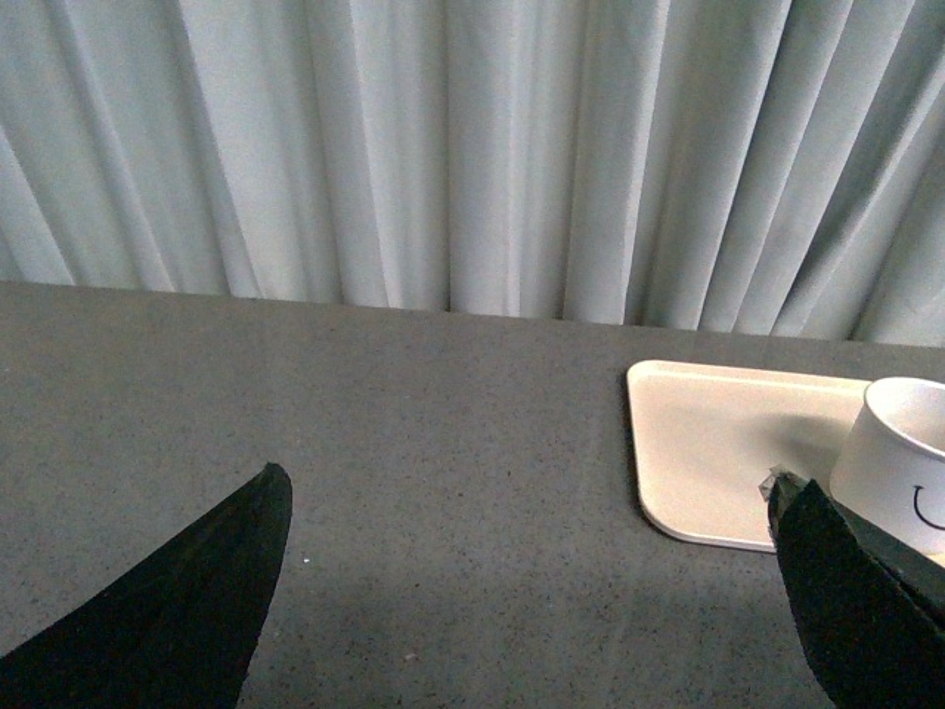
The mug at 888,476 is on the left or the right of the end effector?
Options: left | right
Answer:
right
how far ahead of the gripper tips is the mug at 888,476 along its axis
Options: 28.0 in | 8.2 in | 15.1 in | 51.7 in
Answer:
8.2 in
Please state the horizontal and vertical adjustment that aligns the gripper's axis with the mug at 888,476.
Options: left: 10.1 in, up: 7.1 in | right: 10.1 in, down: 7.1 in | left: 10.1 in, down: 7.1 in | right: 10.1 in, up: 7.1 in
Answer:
right: 10.1 in, down: 7.1 in
